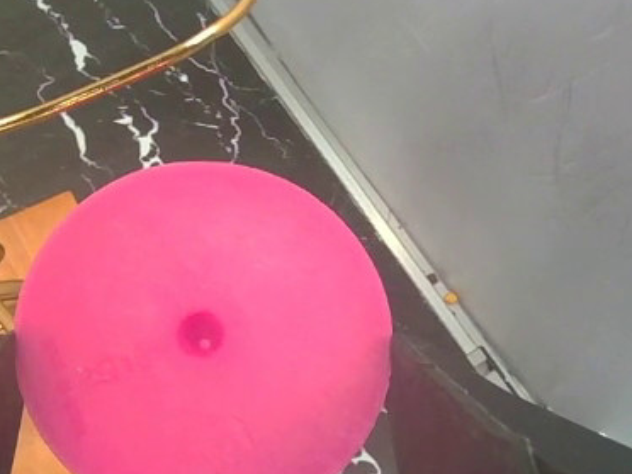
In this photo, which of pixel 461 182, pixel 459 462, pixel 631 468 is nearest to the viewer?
pixel 631 468

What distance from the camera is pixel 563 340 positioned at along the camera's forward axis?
47.5 centimetres

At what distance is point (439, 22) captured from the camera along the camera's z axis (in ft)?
1.284

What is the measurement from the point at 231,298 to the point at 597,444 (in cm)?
6.8

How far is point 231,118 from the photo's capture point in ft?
1.846

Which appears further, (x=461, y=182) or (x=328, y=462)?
(x=461, y=182)

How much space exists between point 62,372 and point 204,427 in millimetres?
28

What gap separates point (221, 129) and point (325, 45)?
100 millimetres

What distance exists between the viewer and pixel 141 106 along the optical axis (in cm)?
55.5

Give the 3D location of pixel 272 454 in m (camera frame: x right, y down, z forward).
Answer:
(-0.008, 0.039, 0.132)

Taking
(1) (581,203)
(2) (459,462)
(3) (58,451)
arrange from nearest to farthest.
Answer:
(2) (459,462)
(3) (58,451)
(1) (581,203)

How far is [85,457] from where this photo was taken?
12.8 centimetres

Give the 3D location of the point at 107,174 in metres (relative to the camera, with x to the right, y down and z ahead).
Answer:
(-0.155, -0.047, 0.532)

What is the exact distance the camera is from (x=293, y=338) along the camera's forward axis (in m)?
0.138

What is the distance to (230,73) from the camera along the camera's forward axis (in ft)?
1.885

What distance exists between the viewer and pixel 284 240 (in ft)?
0.467

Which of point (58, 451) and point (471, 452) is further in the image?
point (58, 451)

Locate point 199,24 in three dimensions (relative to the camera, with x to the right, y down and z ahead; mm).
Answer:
(-94, -169, 585)

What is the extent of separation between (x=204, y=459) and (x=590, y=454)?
0.068 meters

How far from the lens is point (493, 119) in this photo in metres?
0.400

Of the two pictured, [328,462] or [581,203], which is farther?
[581,203]

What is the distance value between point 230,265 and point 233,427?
3.0 cm

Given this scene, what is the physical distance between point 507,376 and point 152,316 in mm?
445
